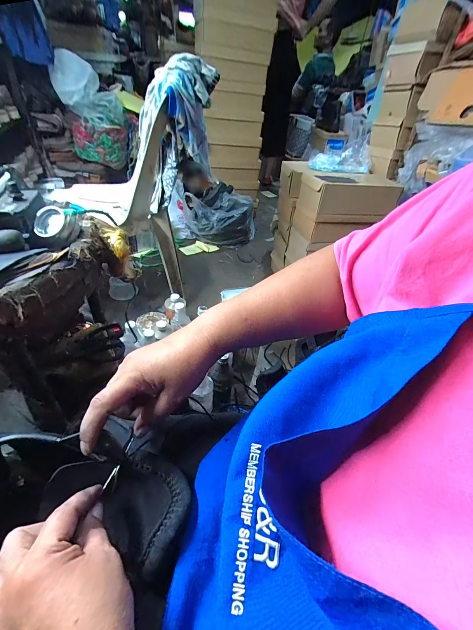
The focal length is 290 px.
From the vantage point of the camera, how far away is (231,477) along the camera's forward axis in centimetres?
19.0

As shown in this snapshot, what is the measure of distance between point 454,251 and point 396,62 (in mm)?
1193

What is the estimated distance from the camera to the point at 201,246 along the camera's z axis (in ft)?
5.08

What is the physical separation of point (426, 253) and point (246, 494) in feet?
0.62

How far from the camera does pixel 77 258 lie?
0.39m

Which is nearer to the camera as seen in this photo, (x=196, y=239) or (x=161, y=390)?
(x=161, y=390)

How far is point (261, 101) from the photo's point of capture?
1.53 m

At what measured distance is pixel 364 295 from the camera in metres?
0.29

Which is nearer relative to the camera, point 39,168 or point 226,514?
point 226,514

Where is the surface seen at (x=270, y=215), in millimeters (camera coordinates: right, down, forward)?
(247, -713, 2062)

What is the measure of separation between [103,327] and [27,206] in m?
0.25

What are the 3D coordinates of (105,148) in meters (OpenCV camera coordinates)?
(-0.649, -0.822, 1.418)

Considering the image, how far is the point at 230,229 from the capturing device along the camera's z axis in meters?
1.55

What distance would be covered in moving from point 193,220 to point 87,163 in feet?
2.03

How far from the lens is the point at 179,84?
0.67m

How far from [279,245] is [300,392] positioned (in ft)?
3.87

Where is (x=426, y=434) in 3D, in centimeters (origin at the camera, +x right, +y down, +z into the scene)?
(9.3, 5.9, 14.0)

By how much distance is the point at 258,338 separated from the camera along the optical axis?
0.32 metres

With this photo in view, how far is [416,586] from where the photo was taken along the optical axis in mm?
121

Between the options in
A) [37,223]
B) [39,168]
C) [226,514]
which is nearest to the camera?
[226,514]

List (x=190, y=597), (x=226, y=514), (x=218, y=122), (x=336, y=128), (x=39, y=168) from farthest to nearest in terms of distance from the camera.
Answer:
(x=336, y=128) → (x=218, y=122) → (x=39, y=168) → (x=190, y=597) → (x=226, y=514)

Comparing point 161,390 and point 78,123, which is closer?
point 161,390

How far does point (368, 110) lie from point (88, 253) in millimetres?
2244
